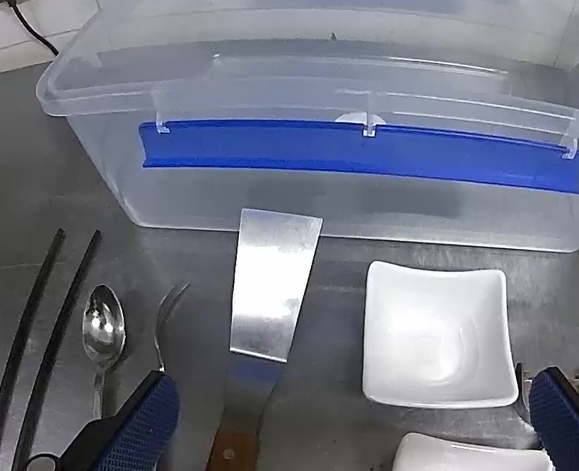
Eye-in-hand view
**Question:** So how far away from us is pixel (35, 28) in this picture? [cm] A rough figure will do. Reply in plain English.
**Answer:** It's 50 cm away.

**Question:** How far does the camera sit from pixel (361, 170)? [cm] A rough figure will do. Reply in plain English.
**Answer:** Around 22 cm.

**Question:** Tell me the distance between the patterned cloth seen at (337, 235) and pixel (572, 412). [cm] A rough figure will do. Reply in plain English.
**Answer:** I can't find the patterned cloth in this picture.

